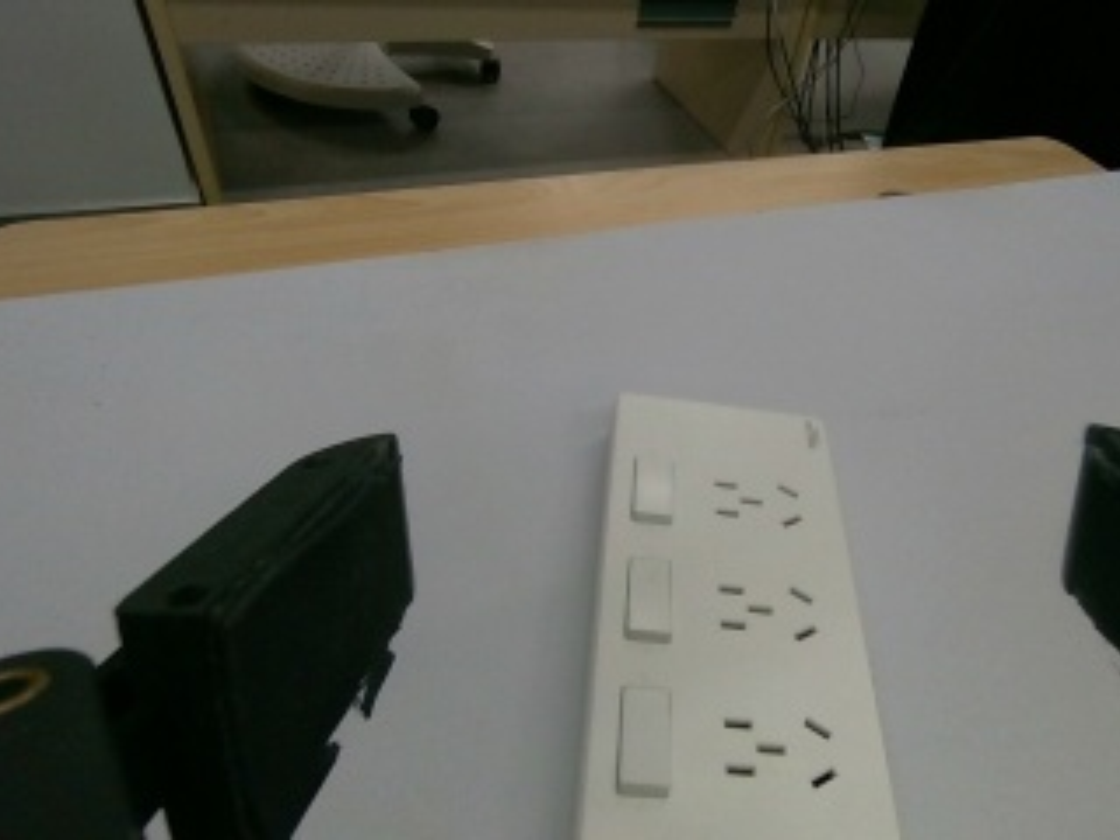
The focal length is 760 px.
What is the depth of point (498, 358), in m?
0.338
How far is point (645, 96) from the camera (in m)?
2.130
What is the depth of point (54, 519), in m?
0.246
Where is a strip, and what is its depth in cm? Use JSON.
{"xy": [722, 642], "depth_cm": 22.9}
